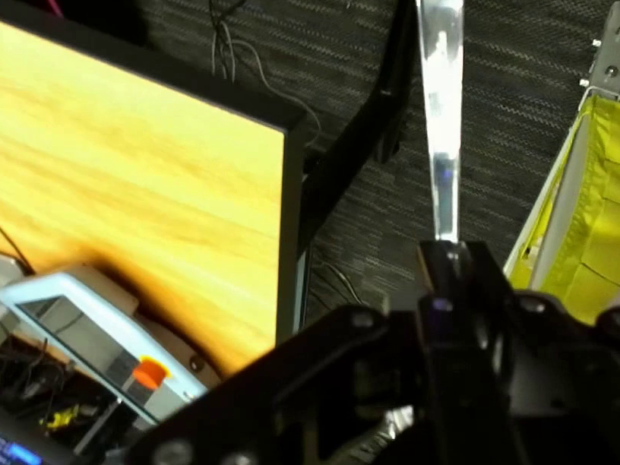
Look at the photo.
The spot at (26, 451) is at a depth of 53 cm.
The spot at (199, 322) is at a depth of 56 cm.
The depth at the spot at (47, 240) is 60 cm.
Along the camera's viewing axis, the spot at (329, 83) is 123 cm out.
